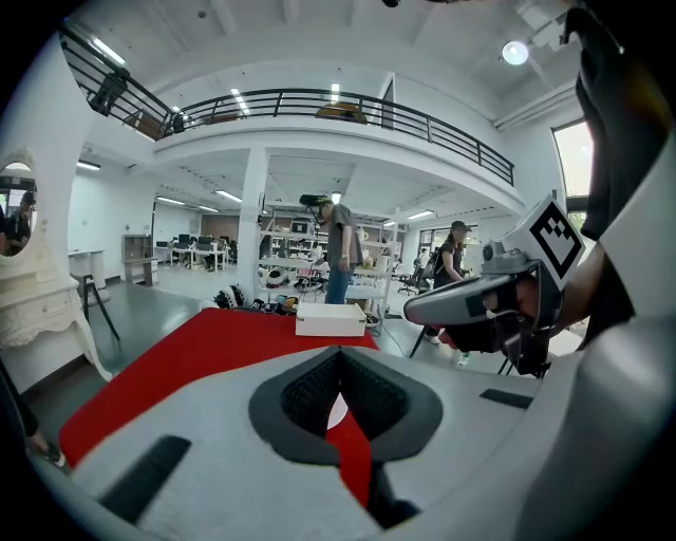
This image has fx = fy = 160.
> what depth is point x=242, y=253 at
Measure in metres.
approximately 2.034 m
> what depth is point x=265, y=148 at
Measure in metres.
approximately 1.819 m
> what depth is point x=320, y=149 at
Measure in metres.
approximately 1.866 m
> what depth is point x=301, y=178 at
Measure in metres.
approximately 3.455 m
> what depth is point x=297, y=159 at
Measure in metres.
approximately 2.585 m
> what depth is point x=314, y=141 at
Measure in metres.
approximately 1.833 m
